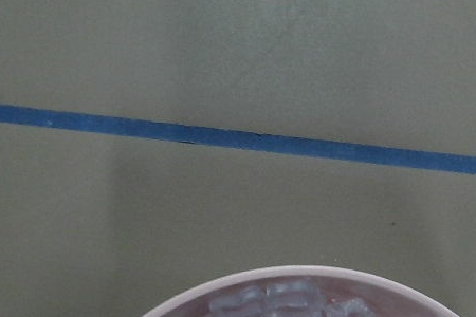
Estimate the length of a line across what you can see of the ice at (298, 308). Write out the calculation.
True span ≈ 2.5 cm
Edge pixels: (267, 308), (322, 308)
Span in pixels = 322 − 267 = 55 px
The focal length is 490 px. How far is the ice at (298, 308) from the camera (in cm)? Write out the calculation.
Depth = focal length × true span ÷ span in pixels = 490 × 2.5 ÷ 55 = 22.3 cm
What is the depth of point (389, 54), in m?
0.279
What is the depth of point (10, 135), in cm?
27.9
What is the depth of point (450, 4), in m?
0.279
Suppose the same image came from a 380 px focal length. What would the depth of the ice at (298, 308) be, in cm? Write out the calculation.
Depth = focal length × true span ÷ span in pixels = 380 × 2.5 ÷ 55 = 17.3 cm
